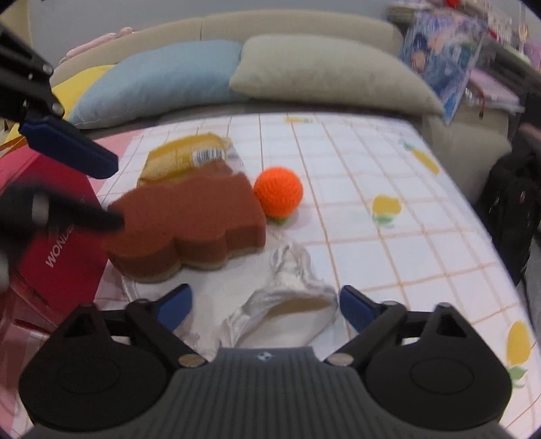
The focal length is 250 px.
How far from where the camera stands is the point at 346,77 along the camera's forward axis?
1.297 feet

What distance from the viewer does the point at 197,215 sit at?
0.145 metres

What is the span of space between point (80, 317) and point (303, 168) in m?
0.264

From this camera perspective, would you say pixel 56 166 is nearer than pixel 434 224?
Yes

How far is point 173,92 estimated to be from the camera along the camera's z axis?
17.03 inches

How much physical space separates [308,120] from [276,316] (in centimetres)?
34.4

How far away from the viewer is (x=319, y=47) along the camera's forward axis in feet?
1.472

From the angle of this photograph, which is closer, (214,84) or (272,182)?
(272,182)

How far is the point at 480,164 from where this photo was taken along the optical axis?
0.499 metres

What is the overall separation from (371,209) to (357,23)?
1.164 meters

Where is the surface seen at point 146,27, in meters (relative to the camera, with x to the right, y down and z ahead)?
(-0.638, -1.067, 0.917)

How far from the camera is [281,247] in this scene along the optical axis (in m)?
0.160

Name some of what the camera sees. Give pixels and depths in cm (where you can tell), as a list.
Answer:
- tablecloth [389,257]: 19.1 cm
- yellow packet [183,158]: 23.3 cm
- orange crochet ball [278,192]: 20.0 cm
- blue cushion [152,80]: 41.8 cm
- red box [57,257]: 13.0 cm
- silver drawstring bag [291,304]

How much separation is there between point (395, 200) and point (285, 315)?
18.1 cm

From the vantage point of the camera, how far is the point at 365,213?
229mm

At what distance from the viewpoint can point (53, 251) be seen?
0.415 ft

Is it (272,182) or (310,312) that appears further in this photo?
(272,182)

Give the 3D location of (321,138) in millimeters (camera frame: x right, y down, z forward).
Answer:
(78, -128, 341)
